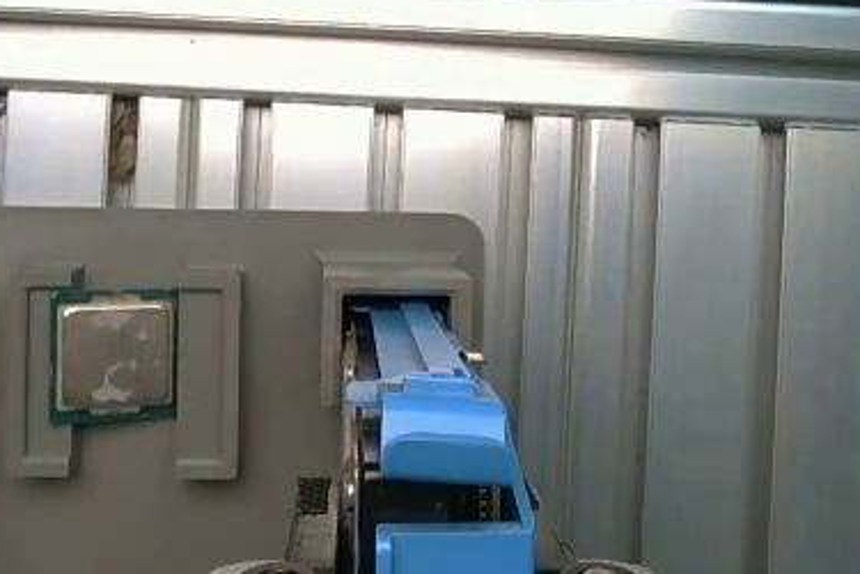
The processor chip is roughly 3.3 cm across.
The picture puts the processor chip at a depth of 25.6 cm.
